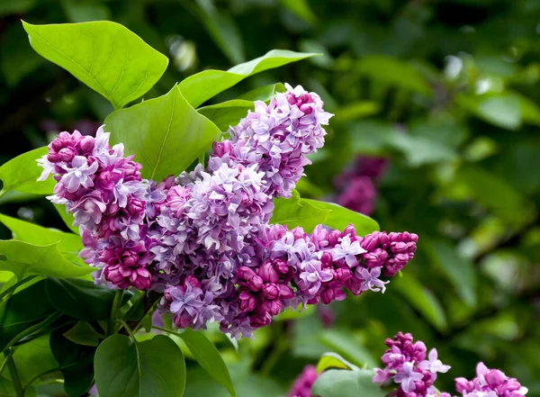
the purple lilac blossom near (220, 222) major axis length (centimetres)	17.4
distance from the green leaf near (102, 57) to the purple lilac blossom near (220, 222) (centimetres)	12.9
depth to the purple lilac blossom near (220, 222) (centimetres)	53.7
